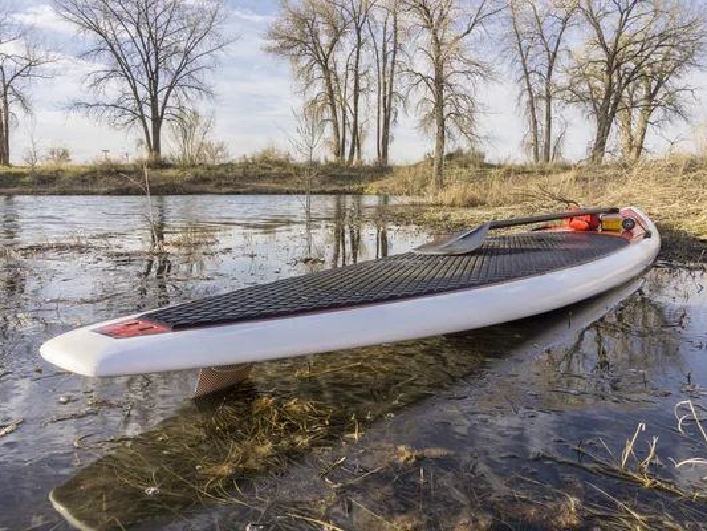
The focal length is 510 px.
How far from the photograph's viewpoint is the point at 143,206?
14.1 metres

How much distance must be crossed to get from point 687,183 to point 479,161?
687 inches

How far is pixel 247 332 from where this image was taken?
211cm

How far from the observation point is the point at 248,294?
105 inches

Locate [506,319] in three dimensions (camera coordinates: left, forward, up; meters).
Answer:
(-0.87, 2.94, -0.31)

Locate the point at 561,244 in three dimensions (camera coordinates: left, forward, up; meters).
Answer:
(-1.78, 4.44, 0.18)

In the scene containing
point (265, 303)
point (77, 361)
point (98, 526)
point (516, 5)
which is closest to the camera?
point (98, 526)

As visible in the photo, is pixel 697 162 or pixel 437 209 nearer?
pixel 697 162

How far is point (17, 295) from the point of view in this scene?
3856 mm

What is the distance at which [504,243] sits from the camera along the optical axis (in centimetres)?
442

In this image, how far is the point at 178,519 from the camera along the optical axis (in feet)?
4.83

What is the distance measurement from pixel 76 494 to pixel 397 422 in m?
1.16

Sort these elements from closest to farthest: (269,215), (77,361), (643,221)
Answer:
(77,361) < (643,221) < (269,215)

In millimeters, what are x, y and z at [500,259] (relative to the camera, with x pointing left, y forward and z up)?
(-1051, 3694, 43)

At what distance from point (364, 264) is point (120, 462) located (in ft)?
7.05

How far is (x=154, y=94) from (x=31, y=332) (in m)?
24.9

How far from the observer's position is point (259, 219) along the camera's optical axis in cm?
1080

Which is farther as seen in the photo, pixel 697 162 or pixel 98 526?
pixel 697 162

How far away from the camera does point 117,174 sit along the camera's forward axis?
69.3ft

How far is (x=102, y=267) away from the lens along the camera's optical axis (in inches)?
199

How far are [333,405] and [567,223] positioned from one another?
4397 mm

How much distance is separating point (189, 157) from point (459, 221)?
18.5 m

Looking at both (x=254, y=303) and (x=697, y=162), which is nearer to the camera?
(x=254, y=303)
